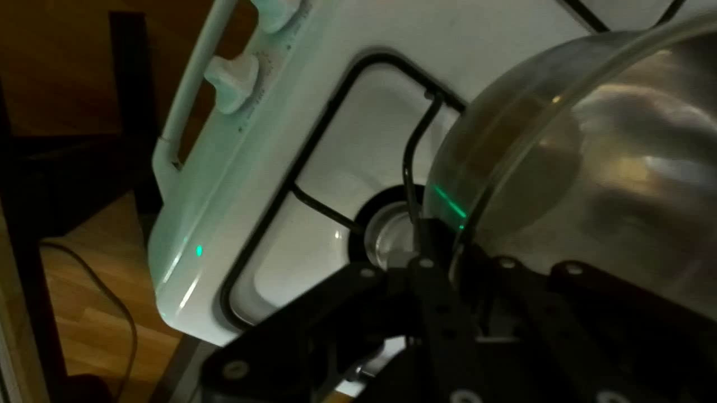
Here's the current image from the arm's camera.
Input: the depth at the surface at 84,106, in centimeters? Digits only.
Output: 100.0
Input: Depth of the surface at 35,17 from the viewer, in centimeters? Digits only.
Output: 93.0
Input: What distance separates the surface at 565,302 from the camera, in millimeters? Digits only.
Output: 100
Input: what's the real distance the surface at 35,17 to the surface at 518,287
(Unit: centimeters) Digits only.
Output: 121.5
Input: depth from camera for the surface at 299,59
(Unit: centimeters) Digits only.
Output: 28.2
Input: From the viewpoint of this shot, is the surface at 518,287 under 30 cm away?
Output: yes
